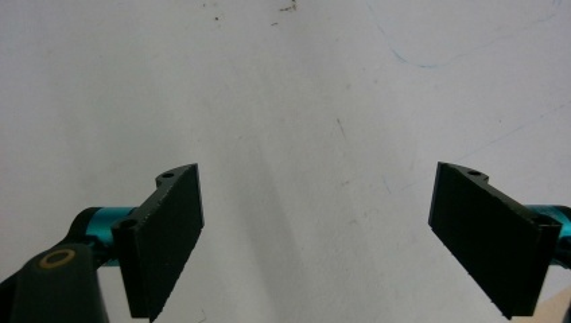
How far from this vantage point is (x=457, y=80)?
229 millimetres

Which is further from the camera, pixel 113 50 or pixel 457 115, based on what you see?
pixel 457 115

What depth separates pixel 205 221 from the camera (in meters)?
0.193

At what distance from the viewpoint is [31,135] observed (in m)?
0.183

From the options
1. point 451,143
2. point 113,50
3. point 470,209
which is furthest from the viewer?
point 451,143

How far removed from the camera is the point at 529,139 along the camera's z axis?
233mm

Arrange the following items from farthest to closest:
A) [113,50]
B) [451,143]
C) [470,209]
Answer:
[451,143], [113,50], [470,209]

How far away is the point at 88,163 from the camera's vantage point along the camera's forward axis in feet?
0.611

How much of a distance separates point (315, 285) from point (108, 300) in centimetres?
13.2

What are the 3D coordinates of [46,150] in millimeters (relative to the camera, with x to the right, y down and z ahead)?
(-151, -8, 184)

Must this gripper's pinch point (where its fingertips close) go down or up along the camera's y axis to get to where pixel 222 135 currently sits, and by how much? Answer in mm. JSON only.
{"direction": "up", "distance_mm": 27}

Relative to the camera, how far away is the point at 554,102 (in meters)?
0.240

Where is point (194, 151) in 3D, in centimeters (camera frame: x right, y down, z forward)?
(-6.0, -0.7, 19.7)

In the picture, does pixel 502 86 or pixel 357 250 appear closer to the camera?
pixel 357 250

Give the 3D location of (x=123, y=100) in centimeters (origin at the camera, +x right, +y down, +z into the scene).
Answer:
(-10.7, -4.1, 19.3)

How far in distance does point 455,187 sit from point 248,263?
14.1cm

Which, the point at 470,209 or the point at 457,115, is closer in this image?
the point at 470,209

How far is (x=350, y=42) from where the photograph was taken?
22.0cm

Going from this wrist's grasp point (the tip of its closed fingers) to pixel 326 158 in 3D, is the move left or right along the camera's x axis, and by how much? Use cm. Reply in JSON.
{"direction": "right", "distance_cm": 2.1}

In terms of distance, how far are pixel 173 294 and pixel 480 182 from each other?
0.181 meters

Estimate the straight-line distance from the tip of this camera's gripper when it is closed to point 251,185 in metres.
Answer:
0.093

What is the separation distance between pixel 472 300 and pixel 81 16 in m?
0.339

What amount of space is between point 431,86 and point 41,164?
0.909ft

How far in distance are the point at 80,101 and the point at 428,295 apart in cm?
27.4

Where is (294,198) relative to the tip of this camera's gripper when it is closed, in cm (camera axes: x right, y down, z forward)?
(-0.2, 1.7, 9.0)

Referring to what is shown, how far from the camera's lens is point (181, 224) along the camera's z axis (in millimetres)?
88

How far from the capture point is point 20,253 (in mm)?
176
